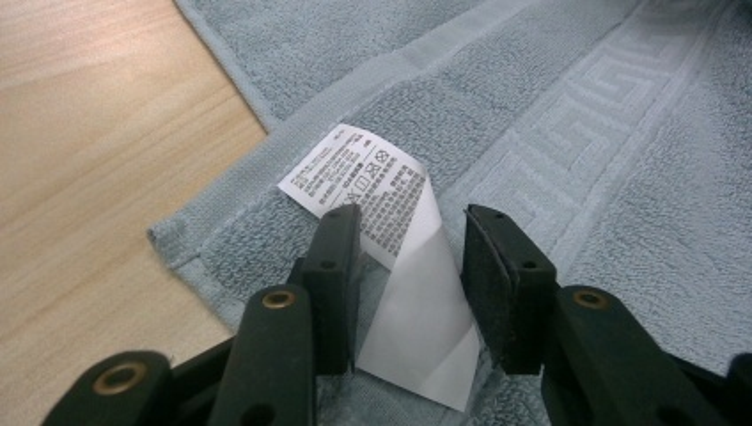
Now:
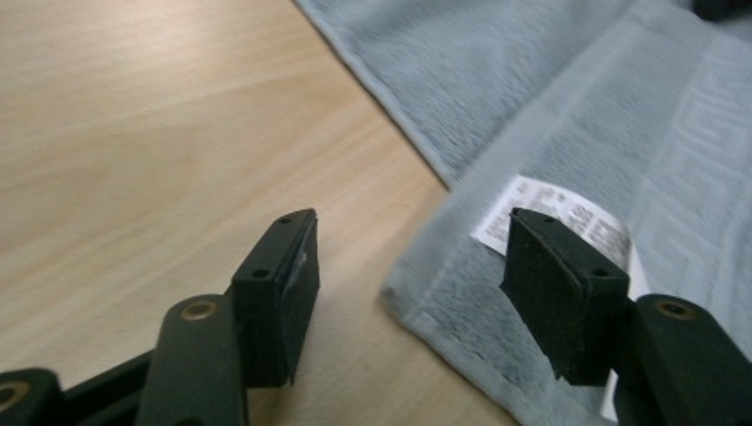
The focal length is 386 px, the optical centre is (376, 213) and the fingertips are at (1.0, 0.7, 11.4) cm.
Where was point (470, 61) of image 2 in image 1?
[327, 14]
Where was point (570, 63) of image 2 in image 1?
[456, 16]
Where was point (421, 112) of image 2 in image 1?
[257, 64]
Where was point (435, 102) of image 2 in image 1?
[275, 54]
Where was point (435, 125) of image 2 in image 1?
[270, 77]
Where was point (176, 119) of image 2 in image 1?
out of view
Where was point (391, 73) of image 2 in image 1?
[232, 27]
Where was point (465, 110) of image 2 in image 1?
[304, 63]
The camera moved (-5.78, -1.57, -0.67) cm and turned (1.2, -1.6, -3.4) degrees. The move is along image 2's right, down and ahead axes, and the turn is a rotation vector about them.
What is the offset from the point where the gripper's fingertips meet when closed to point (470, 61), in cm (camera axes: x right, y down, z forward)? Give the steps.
Same point in image 1: (327, 14)
Lens distortion: small
With the camera's turn undone = (327, 14) rotated by (-1.2, 1.6, 3.4) degrees = (350, 22)
Shift in x = 350 - 470 = -120 px
Pixels from centre = 350 - 376 = -26 px
Depth = (focal length · move right - pixels from centre · move ahead) / shift = (386 · (-5.78) - (-26) · (-0.67)) / (-120) = (-2231.08 - 17.42) / (-120) = -2248.5 / (-120) = 18.7 cm
Right of the camera = (x - centre x) · depth / focal length = (470 - 376) · 18.7 / 386 = 4.6 cm
Down from the camera = (y - centre y) · depth / focal length = (61 - 213) · 18.7 / 386 = -7.4 cm
Offset = (right, down, depth) - fingertips = (4.6, -7.4, 18.7) - (1.0, 0.7, 11.4) = (3.6, -8.1, 7.3) cm
Between the fingers? no
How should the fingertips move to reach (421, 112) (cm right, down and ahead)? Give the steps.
Same point in image 1: (257, 64)
Lens distortion: small
With the camera's turn undone = (257, 64) rotated by (-1.2, 1.6, 3.4) degrees = (278, 68)
Shift in x = 278 - 421 = -143 px
Pixels from centre = 278 - 376 = -98 px
Depth = (focal length · move right - pixels from centre · move ahead) / shift = (386 · (-5.78) - (-98) · (-0.67)) / (-143) = (-2231.08 - 65.66) / (-143) = -2296.74 / (-143) = 16.1 cm
Right of the camera = (x - centre x) · depth / focal length = (421 - 376) · 16.1 / 386 = 1.9 cm
Down from the camera = (y - centre y) · depth / focal length = (112 - 213) · 16.1 / 386 = -4.2 cm
Offset = (right, down, depth) - fingertips = (1.9, -4.2, 16.1) - (1.0, 0.7, 11.4) = (0.9, -4.9, 4.7) cm
Between the fingers? no
